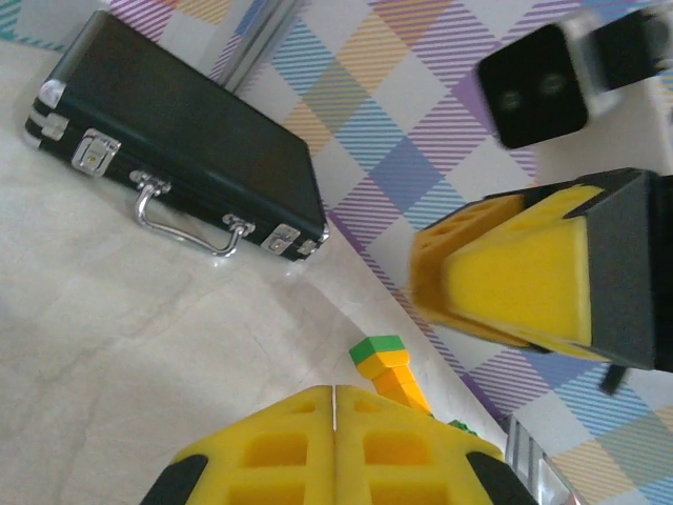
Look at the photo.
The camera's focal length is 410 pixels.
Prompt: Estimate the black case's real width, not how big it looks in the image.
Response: approximately 11.6 in

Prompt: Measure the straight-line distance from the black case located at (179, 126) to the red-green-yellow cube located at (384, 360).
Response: approximately 12.6 in

